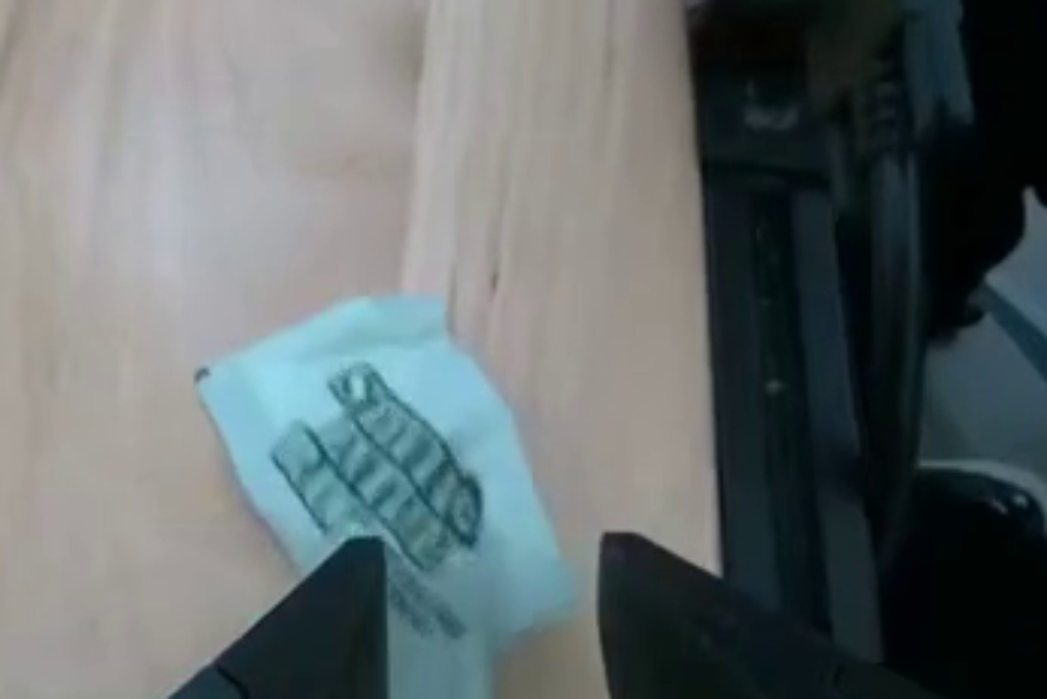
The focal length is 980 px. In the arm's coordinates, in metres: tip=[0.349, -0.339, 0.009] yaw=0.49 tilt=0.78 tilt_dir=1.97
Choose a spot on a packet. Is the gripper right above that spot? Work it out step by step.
Packet: at (403, 512)
Where the gripper would land: (480, 574)
Gap right in the picture ≈ -0.009 m
Gap up in the picture ≈ 0.007 m
Picture right, in the arm's axes = (cos(yaw), sin(yaw)) = (cos(0.49), sin(0.49)) = (0.882, 0.471)
Picture up, in the arm's axes = (-sin(yaw), cos(yaw)) = (-0.471, 0.882)
Move = gap right · picture right + gap up · picture up = -0.009 · (0.882, 0.471) + 0.007 · (-0.471, 0.882) = (-0.011, 0.002) m
Target = tip + move = (0.349, -0.339) + (-0.011, 0.002) = (0.338, -0.337) m
Distance to move = √((-0.011)² + 0.002²) = 0.011 m
Lined up (within 0.02 m)? 0.011 < 0.02, so yes
